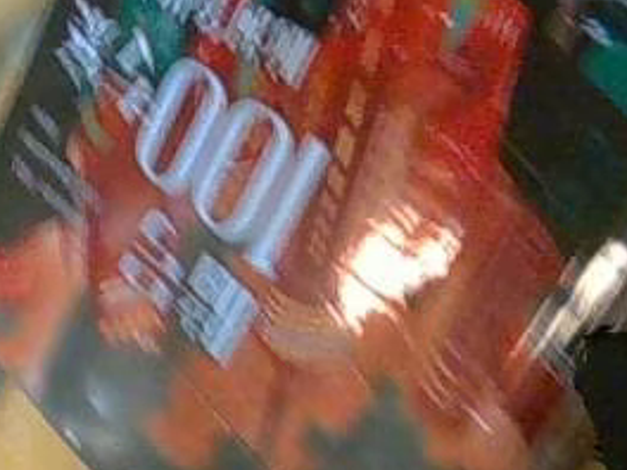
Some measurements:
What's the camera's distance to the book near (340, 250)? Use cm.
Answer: 13.5 cm
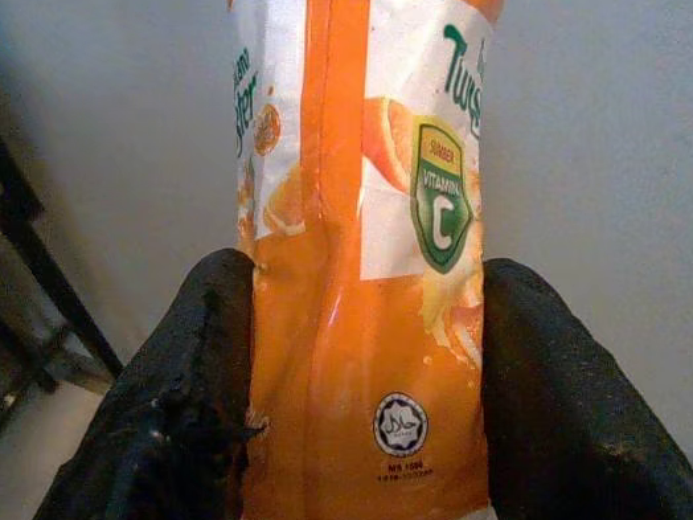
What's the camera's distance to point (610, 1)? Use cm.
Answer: 25.2 cm
